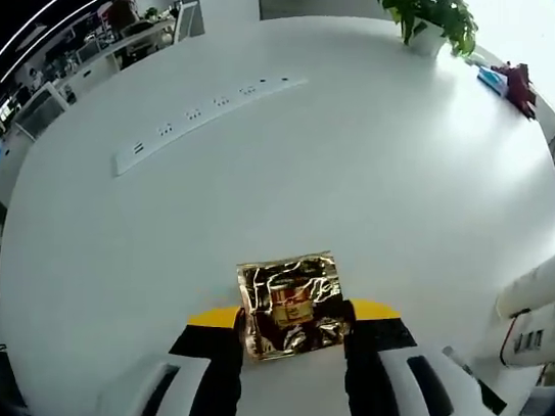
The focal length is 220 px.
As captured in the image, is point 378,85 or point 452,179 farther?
point 378,85

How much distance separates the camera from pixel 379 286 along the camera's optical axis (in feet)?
0.45

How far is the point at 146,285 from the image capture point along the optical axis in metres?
0.14

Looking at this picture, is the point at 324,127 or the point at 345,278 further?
the point at 324,127

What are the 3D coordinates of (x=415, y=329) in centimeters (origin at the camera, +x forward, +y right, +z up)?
(11.5, 9.9, -8.9)

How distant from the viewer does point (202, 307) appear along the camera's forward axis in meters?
0.14

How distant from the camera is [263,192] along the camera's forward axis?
183mm

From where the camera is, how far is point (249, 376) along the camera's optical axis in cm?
10.9

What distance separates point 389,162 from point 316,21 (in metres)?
0.80

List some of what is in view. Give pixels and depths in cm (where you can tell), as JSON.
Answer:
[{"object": "crinkled gold foil packet", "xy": [289, 305], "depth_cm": 10.8}, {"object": "potted plant", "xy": [428, 5]}, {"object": "white table", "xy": [359, 183], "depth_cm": 18.3}, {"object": "long white power strip", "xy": [205, 112], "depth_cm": 25.4}]

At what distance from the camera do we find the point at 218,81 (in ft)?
1.00

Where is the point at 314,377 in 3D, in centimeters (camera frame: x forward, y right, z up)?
(10.7, 2.3, -11.0)

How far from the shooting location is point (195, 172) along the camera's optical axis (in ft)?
0.65

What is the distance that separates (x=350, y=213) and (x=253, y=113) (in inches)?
6.50

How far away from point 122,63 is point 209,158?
3.82 m

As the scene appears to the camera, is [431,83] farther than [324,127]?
Yes

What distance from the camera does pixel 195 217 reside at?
17.3 centimetres

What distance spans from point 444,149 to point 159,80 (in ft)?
1.70
